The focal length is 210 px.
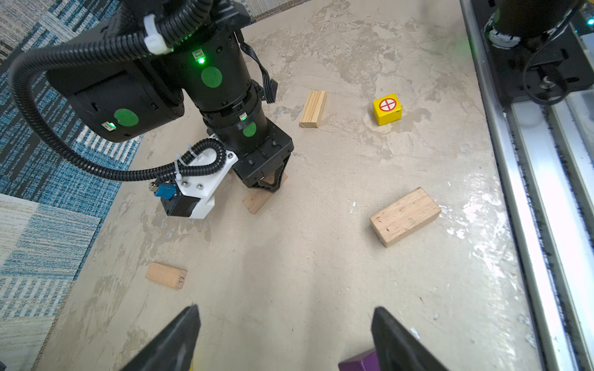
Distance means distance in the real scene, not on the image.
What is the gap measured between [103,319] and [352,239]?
0.446 meters

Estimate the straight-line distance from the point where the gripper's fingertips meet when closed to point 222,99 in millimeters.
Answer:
146

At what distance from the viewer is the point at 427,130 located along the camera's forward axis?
0.263 meters

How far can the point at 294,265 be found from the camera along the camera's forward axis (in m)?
0.266

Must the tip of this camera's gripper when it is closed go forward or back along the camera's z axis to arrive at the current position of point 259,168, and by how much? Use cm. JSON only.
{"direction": "forward", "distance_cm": 11.6}

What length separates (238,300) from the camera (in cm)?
27.8

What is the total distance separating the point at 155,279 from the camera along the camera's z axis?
1.091ft

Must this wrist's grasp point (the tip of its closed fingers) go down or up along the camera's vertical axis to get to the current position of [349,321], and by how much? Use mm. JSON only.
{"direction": "down", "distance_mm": 90}

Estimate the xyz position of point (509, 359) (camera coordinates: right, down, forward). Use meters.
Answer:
(0.179, 0.135, 0.166)

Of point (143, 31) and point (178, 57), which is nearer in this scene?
point (143, 31)

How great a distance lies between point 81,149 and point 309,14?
0.608 meters

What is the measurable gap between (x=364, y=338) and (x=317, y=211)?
0.442ft

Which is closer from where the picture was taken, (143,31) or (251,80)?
(143,31)

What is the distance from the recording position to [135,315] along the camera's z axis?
340 mm

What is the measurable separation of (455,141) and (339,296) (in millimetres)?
217

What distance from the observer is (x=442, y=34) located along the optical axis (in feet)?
1.005

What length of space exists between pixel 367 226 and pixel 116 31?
0.889 ft

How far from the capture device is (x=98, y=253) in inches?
17.59

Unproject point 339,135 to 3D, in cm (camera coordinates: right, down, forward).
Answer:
(8.2, -6.1, 31.3)

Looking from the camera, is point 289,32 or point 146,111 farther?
point 289,32

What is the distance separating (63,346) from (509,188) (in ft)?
2.322

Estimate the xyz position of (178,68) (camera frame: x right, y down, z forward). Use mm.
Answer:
(-79, -76, 154)

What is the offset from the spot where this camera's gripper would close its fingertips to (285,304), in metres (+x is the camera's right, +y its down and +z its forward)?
(0.001, 0.092, 0.158)

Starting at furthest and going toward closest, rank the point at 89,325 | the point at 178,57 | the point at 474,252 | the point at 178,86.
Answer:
1. the point at 89,325
2. the point at 474,252
3. the point at 178,86
4. the point at 178,57

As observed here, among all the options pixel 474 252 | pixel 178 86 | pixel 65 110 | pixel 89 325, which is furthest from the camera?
pixel 65 110

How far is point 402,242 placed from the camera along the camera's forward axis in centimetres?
22.7

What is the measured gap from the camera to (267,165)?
0.705 feet
